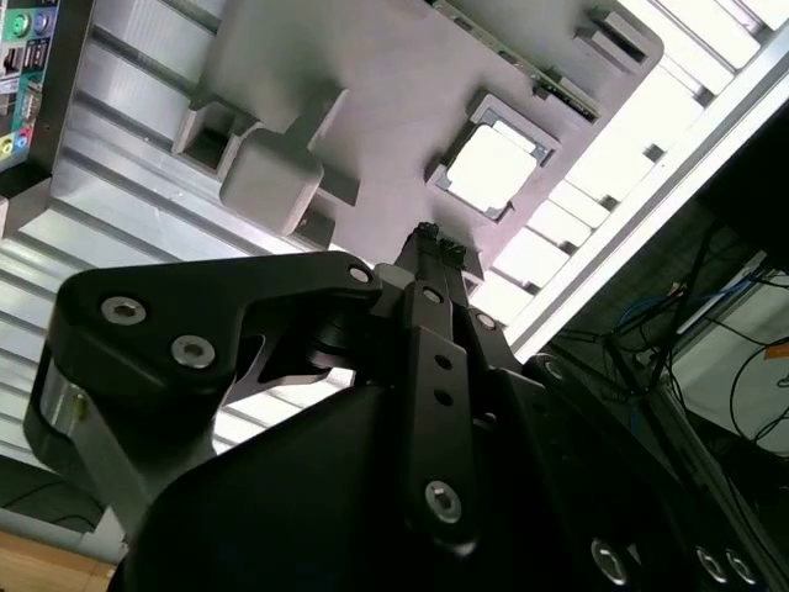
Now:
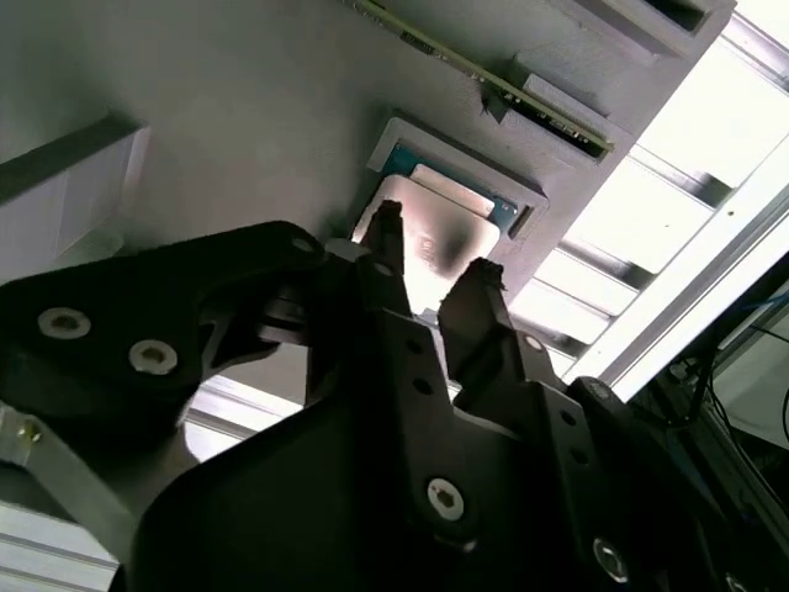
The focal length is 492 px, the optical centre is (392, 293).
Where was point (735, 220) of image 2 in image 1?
[665, 171]
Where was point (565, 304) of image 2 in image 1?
[566, 217]
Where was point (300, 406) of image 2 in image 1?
hidden
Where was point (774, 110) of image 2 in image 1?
[686, 108]
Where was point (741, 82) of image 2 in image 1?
[669, 91]
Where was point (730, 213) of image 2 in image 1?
[662, 166]
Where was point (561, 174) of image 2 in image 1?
[571, 134]
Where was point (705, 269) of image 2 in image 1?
[649, 200]
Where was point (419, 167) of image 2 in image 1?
[498, 122]
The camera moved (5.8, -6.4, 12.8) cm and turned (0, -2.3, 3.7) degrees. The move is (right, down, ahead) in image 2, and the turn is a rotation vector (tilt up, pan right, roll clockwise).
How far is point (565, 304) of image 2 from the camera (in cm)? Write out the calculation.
Same point in image 1: (566, 217)
Lens distortion: small
With the camera's turn undone = (566, 217) rotated by (0, 2.3, -3.7) degrees = (583, 204)
Disparity in y = 204 - 304 = -100 px
Pixels from centre = 204 - 293 = -89 px
Depth = (focal length * move down - pixels from centre * move ahead) / disparity = (492 * (-6.4) - (-89) * 12.8) / (-100) = (-3148.8 - (-1139.2)) / (-100) = -2009.6 / (-100) = 20.1 cm
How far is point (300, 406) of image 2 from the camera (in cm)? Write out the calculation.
Same point in image 1: hidden, so can't triangulate
Depth by eye: about 23.1 cm
